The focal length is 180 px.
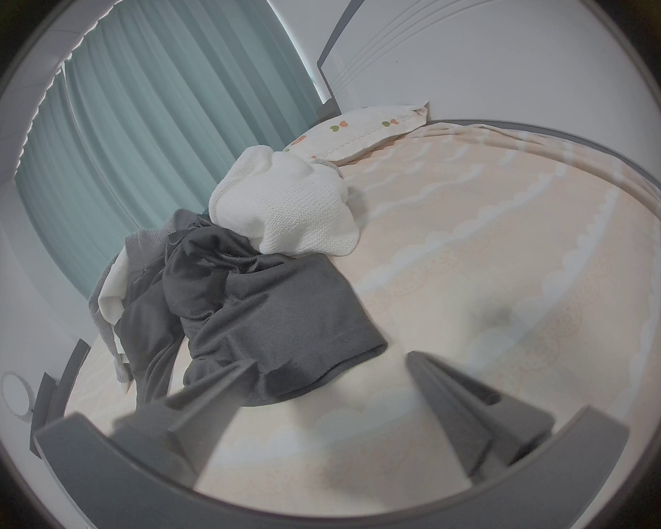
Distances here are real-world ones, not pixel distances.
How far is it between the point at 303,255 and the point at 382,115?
0.461 m

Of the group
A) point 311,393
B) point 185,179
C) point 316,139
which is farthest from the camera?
point 185,179

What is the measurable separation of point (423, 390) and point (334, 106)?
1.185 m

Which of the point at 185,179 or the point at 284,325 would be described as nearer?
the point at 284,325

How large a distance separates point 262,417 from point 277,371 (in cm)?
3.1

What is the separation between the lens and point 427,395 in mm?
65

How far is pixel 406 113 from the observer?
1.234ft

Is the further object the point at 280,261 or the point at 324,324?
the point at 280,261

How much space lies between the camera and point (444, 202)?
160 mm

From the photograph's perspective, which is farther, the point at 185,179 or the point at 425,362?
the point at 185,179

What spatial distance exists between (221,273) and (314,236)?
102 millimetres

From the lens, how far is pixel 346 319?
0.353 ft

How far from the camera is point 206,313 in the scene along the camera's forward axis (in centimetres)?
14.8

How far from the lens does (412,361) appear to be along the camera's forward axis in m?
0.075

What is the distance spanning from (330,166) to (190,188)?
142.6 centimetres

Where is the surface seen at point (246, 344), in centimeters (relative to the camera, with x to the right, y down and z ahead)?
(-6.1, 5.8, 12.0)

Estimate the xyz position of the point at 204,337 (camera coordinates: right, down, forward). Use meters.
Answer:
(-0.107, 0.062, 0.131)

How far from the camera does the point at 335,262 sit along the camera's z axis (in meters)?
0.163

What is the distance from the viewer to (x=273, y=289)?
0.487 feet

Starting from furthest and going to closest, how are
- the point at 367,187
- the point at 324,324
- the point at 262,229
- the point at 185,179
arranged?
the point at 185,179
the point at 367,187
the point at 262,229
the point at 324,324

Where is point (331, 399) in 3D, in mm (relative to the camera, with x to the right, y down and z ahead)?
(1, 69, 82)

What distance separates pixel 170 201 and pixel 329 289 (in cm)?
163.8

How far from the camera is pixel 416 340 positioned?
0.087 metres
